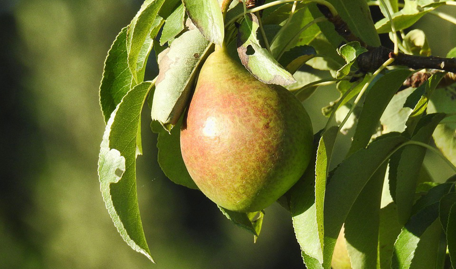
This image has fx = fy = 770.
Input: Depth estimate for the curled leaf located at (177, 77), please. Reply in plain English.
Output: The camera is 407 millimeters from the curled leaf located at (177, 77).
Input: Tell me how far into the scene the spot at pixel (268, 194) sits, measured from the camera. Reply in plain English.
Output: 398 millimeters or so.
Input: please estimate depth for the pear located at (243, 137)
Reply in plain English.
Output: The pear located at (243, 137) sits about 384 millimeters away.
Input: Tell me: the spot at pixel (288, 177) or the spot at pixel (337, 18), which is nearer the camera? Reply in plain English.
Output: It looks like the spot at pixel (288, 177) is nearer.
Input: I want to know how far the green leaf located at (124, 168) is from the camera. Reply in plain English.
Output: 414 millimeters.
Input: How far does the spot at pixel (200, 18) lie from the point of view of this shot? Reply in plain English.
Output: The spot at pixel (200, 18) sits about 390 millimeters away.
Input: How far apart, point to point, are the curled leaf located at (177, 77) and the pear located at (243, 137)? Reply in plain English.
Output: 53 millimeters or so.
